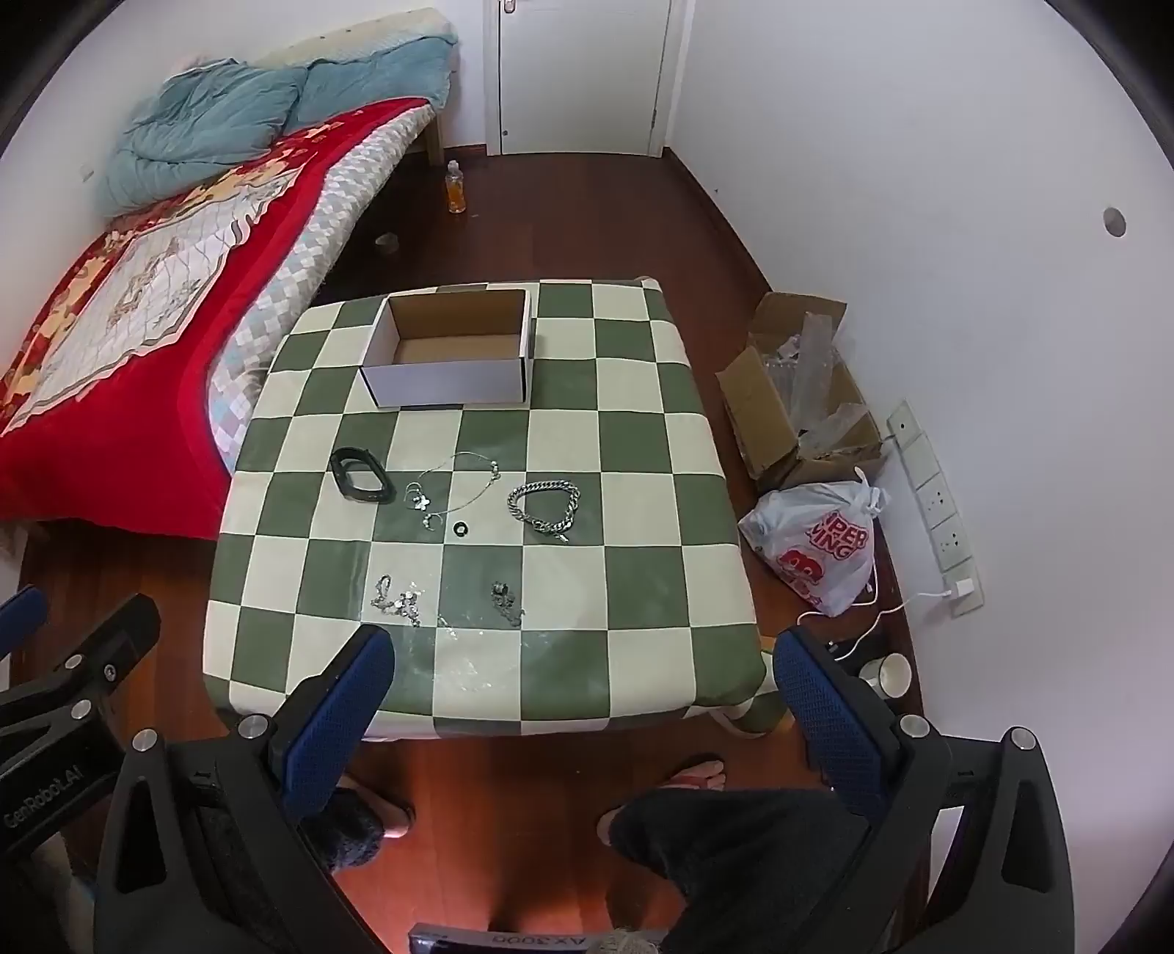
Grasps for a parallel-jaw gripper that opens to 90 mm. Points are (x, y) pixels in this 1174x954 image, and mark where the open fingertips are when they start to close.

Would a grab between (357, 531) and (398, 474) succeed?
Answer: No

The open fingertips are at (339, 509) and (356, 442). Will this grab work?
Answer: Yes

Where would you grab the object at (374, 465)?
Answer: [[335, 501], [376, 448]]

